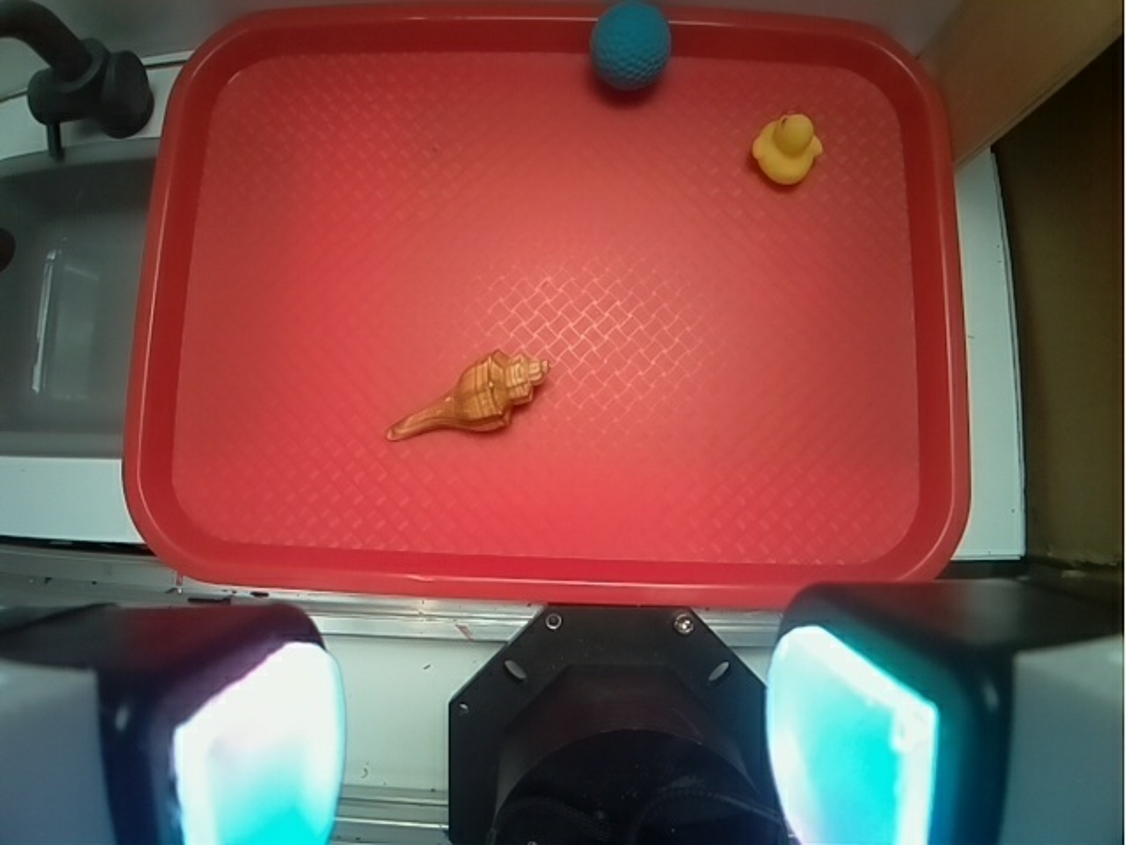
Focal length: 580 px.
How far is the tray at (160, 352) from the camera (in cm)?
30.3
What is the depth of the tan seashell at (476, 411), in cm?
27.5
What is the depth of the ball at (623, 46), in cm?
30.1
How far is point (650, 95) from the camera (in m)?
0.311
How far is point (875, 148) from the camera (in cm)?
30.7
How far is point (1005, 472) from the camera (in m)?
0.298
